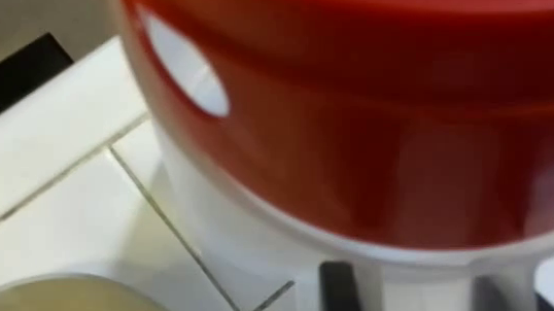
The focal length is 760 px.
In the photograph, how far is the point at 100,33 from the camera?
4.108ft

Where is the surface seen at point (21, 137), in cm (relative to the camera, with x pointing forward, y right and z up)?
(34.9, -11.7, 0.8)

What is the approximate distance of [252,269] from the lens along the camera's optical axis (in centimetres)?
35.1

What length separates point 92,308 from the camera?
297 millimetres

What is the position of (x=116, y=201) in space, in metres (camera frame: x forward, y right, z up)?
(0.349, -0.074, -0.021)

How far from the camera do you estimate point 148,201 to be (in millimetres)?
351

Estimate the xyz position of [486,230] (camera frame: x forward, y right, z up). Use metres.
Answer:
(0.132, 0.037, -0.013)

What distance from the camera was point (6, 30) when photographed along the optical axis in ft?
4.069

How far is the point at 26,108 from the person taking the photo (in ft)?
1.157

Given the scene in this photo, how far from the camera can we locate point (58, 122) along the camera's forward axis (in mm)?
352

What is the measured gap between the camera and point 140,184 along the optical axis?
35.2 cm

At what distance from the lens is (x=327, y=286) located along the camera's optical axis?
15.2 cm

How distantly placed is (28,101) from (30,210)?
0.168 feet
